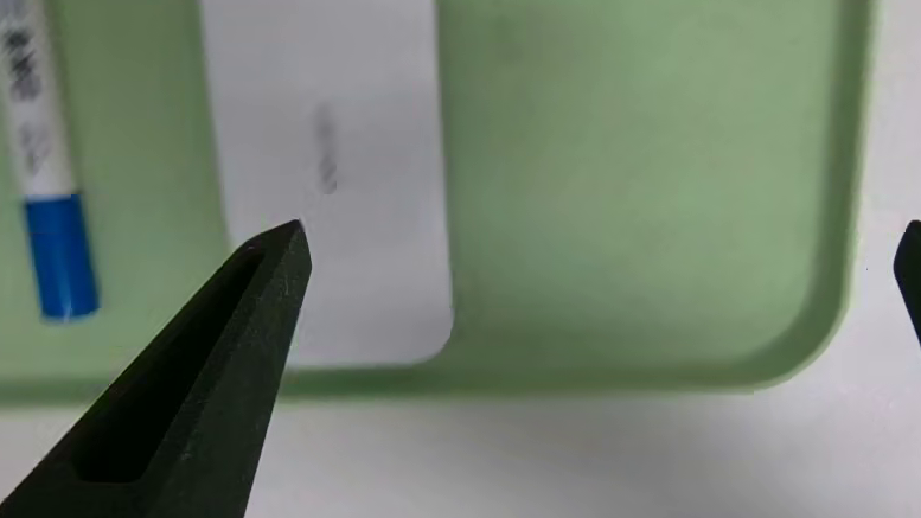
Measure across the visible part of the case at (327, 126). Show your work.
Physical span: about 6.1 cm
Endpoints: (213, 133), (441, 121)
Span in pixels = sqrt((441 - 213)^2 + (133 - 121)^2) = 228 px
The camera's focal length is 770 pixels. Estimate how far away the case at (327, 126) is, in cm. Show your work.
Depth = focal length * physical span / span in pixels = 770 * 6.1 / 228 = 20.6 cm
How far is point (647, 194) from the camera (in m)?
0.243
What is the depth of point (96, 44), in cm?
22.5
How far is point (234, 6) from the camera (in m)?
0.197
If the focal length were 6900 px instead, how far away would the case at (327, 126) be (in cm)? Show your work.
Depth = focal length * physical span / span in pixels = 6900 * 6.1 / 228 = 184.6 cm
